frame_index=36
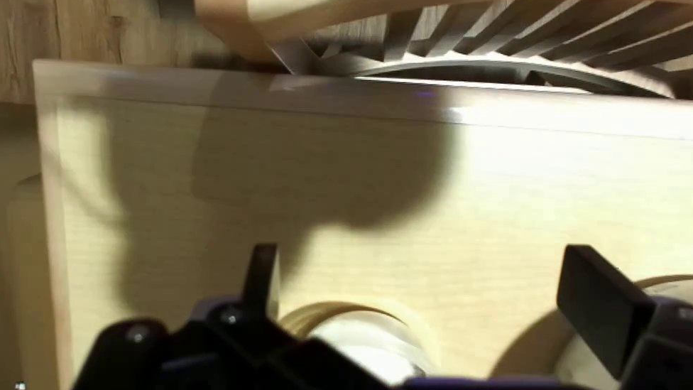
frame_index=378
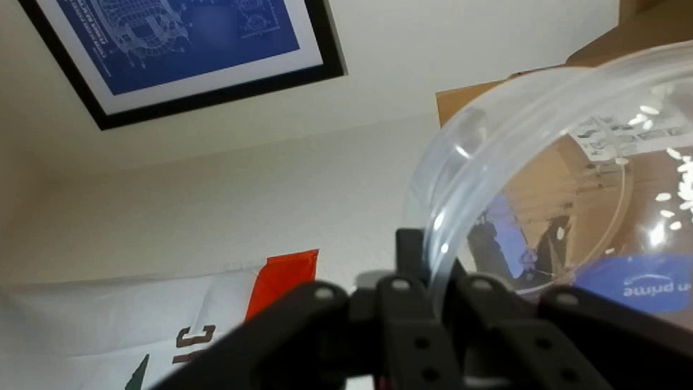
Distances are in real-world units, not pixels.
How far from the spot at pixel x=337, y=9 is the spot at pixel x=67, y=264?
The straight-line distance between the spot at pixel x=67, y=264 and the spot at pixel x=337, y=9 is 93.3 cm.

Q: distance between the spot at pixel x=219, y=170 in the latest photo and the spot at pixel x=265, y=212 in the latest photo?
The direct distance between the spot at pixel x=219, y=170 in the latest photo and the spot at pixel x=265, y=212 in the latest photo works out to 28.6 cm.

